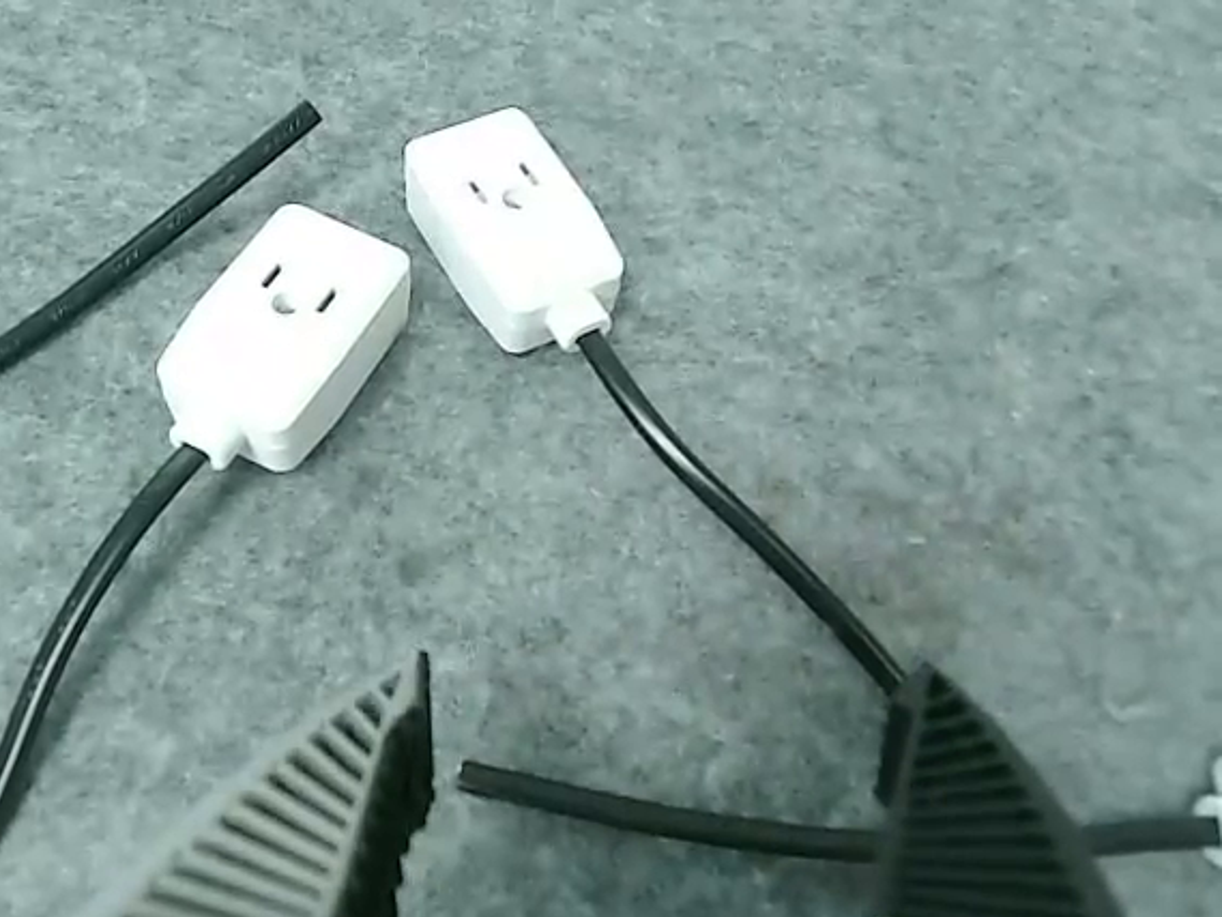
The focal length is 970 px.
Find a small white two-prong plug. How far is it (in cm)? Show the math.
Pixel: (273, 353)
Endpoints: (209, 292), (356, 394)
Apparent span = √((356 − 209)² + (394 − 292)²) = 179 px
Physical span ≈ 3.2 cm
Depth = focal length × physical span ÷ apparent span = 970 × 3.2 ÷ 179 = 17.3 cm
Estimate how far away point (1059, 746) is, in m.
0.18
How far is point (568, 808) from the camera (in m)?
0.16
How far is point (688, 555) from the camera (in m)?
0.19
